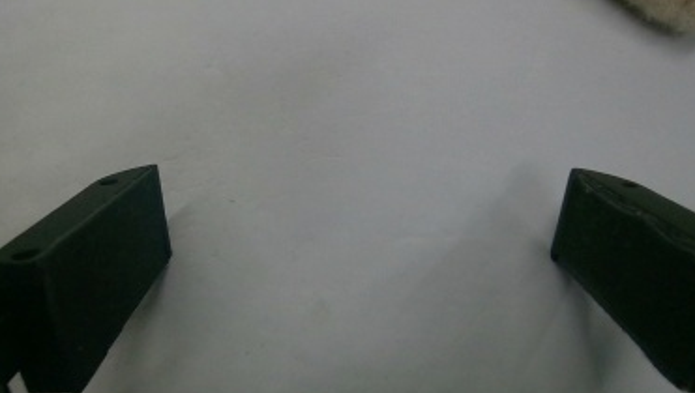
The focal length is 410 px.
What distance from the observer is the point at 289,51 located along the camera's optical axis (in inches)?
4.87

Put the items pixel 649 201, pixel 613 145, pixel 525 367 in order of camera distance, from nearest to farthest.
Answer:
pixel 649 201 → pixel 525 367 → pixel 613 145

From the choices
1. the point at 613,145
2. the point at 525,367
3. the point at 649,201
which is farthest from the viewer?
the point at 613,145

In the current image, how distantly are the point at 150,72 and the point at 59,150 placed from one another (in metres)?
0.033

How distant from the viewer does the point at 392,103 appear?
118mm

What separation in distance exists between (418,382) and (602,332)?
0.045 metres

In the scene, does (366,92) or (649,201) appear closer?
(649,201)

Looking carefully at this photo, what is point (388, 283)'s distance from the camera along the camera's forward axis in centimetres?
9.7

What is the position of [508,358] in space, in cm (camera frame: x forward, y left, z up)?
(9.1, -3.6, -3.6)

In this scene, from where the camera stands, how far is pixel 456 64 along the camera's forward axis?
0.410 feet

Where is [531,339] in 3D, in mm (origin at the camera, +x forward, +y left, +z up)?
(93, -42, -32)

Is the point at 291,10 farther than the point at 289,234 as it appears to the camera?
Yes

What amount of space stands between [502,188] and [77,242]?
96 millimetres

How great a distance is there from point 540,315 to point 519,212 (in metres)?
0.026

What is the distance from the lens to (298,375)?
88mm

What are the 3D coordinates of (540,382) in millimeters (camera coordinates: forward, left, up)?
(90, -42, -41)

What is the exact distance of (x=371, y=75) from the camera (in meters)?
0.122

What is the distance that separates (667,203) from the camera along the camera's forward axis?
0.230 ft

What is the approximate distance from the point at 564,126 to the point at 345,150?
0.209 feet

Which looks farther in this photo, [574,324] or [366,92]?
[366,92]

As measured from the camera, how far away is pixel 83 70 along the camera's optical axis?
0.385 ft

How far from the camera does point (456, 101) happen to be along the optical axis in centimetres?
11.9

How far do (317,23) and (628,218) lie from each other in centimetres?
10.1
